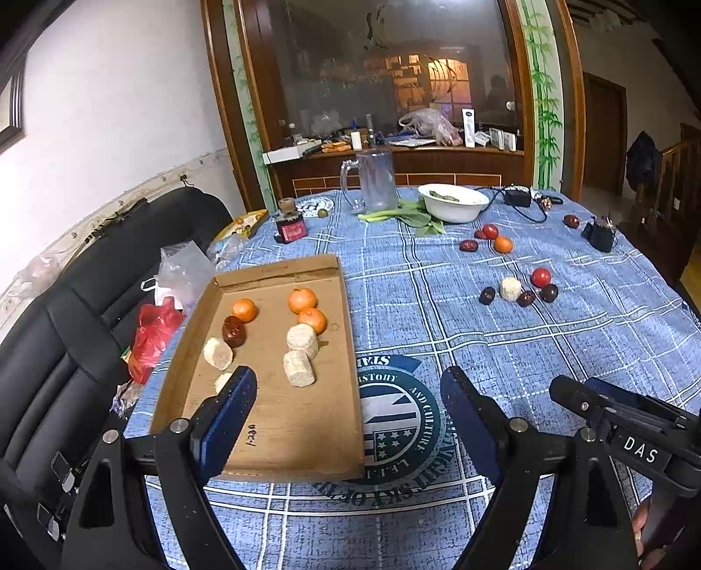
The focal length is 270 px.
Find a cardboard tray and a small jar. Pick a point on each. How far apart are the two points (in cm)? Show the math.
Cardboard tray: pixel (300, 434), depth: about 21.6 cm
Small jar: pixel (290, 222), depth: about 51.6 cm
Gap across the image: about 27.9 cm
Depth gap = 51.6 - 21.6 = 30.0 cm
Straight-line distance = sqrt(gap across the image^2 + depth gap^2) = sqrt(27.9^2 + 30.0^2) = 41.0 cm
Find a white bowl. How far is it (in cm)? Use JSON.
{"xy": [465, 210], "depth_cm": 46.7}
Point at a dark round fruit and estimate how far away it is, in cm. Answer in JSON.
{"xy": [548, 293], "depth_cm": 28.9}
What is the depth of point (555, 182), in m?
0.916
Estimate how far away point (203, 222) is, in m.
1.157
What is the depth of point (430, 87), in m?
0.888
